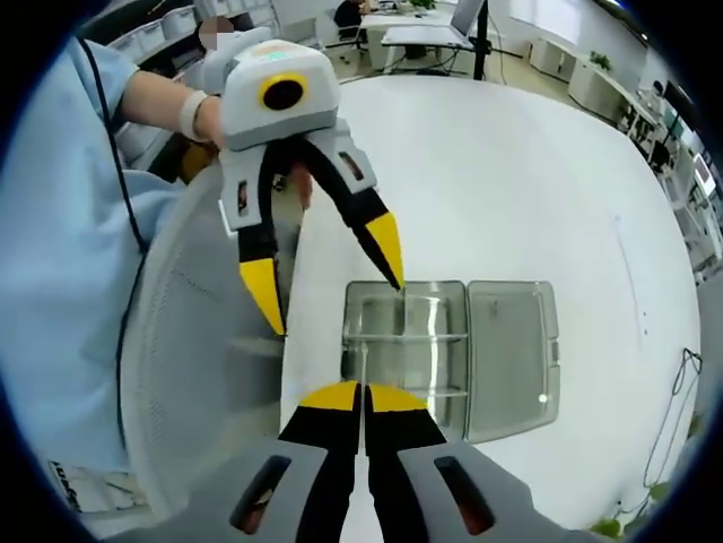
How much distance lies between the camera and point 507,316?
0.216 metres

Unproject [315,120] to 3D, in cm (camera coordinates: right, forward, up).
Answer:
(-3.1, 13.0, 10.2)

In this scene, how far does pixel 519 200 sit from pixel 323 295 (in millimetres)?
315

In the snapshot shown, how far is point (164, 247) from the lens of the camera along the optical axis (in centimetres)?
17.6

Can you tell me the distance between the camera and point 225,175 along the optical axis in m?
0.128

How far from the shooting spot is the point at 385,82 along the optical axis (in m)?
0.474

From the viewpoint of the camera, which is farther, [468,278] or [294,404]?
[468,278]

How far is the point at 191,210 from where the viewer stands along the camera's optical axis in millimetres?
196

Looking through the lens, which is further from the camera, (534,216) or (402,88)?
(402,88)

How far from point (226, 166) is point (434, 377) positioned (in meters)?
0.264

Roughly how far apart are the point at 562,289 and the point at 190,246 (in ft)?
1.483

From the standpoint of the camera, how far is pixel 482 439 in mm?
168

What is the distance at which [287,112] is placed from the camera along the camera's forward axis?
11.3cm

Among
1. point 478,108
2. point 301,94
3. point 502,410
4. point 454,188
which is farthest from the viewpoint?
point 478,108

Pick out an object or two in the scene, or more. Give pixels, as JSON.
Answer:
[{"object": "mesh chair", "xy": [215, 339]}]

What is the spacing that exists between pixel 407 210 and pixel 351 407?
272 millimetres

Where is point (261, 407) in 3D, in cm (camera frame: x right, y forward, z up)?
(-14.1, 27.8, -18.2)

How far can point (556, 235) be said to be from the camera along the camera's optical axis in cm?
26.5
